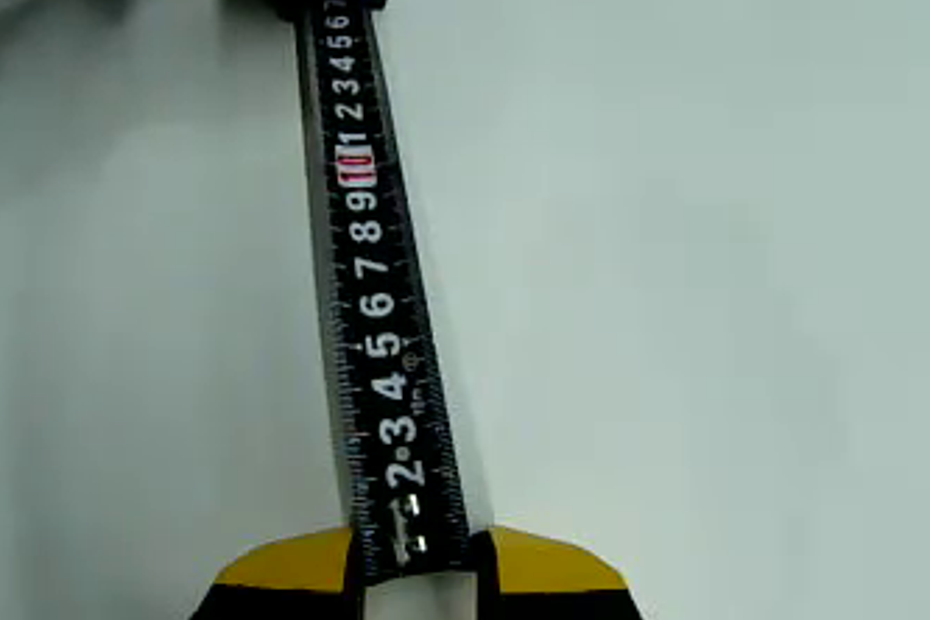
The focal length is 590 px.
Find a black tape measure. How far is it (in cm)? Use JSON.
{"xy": [406, 506], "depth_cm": 10.8}
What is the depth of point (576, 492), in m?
0.129
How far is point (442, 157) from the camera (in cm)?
16.9
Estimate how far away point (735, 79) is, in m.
0.182
